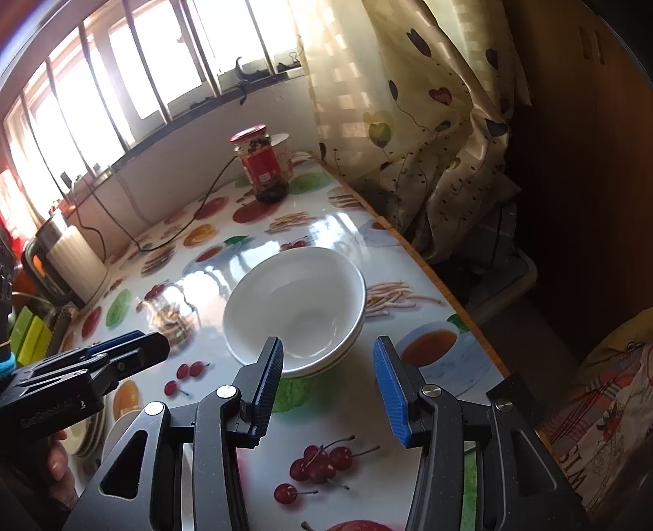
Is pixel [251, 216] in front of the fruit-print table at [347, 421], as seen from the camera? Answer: No.
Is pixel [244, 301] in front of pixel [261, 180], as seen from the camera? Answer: Yes.
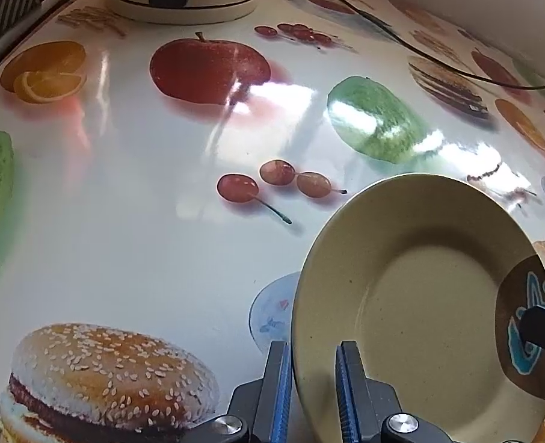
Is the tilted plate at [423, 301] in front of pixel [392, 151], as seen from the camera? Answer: Yes.
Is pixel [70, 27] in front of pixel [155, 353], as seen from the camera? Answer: No.
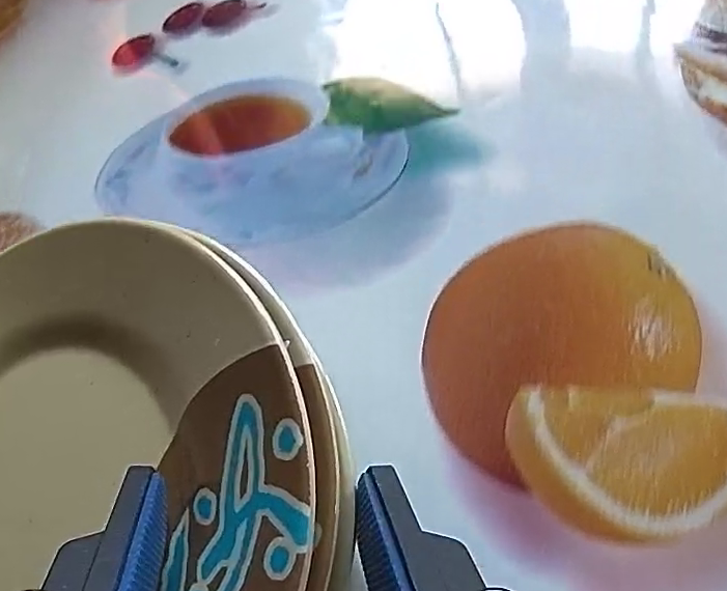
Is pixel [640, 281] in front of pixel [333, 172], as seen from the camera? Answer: Yes.
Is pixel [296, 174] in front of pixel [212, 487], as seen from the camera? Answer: No.
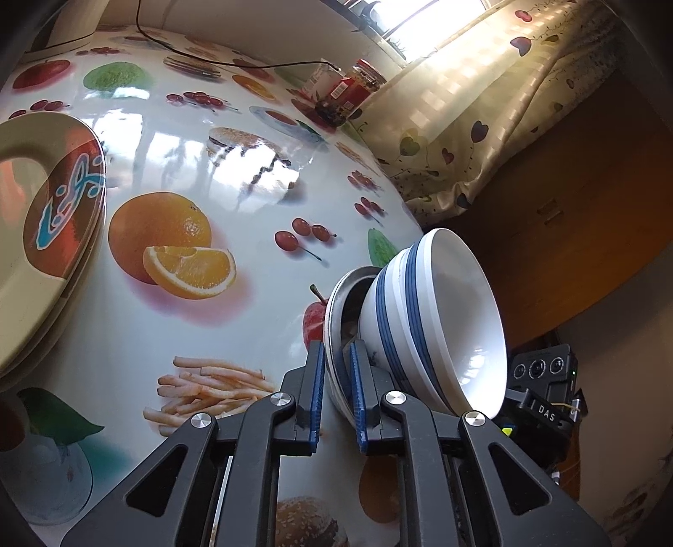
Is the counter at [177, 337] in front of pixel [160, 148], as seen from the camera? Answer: Yes.
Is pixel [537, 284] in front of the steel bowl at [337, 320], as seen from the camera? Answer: No.
